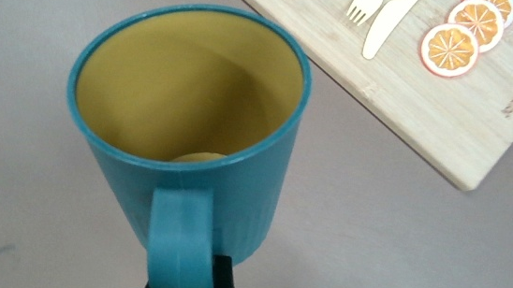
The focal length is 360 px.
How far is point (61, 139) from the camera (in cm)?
37.1
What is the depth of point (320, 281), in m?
0.356
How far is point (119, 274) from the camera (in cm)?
35.1
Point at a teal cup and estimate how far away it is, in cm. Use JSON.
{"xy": [189, 94], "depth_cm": 17.2}
